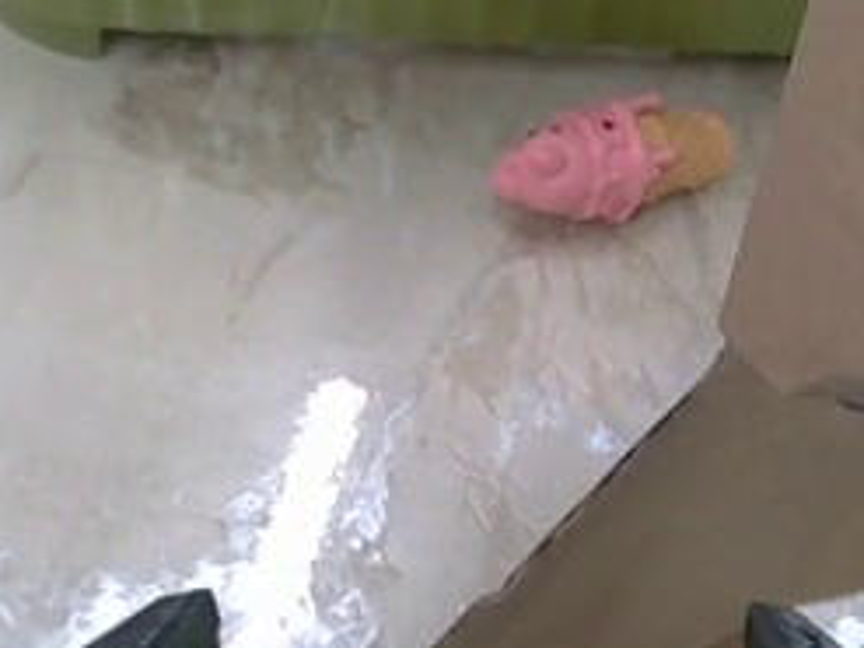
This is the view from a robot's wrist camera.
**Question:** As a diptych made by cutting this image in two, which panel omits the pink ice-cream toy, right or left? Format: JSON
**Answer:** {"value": "left"}

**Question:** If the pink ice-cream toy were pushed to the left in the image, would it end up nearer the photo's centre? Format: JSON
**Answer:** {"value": "yes"}

